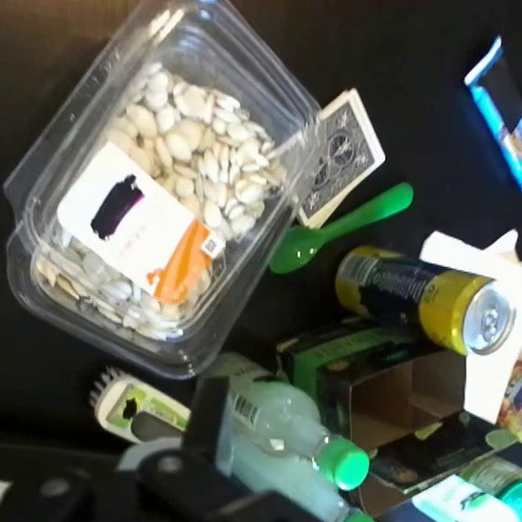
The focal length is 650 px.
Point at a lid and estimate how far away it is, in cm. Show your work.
Position in the image: (342, 459)
Edge pixels: (324, 447), (363, 480)
Size in the image = √((363 - 324)² + (480 - 447)²) = 51 px
True size ≈ 3.1 cm
Distance from the camera = focal length · true size / size in the image = 650 · 3.1 / 51 = 39.5 cm
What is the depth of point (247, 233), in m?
0.429
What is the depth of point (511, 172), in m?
0.638
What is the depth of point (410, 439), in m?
0.490
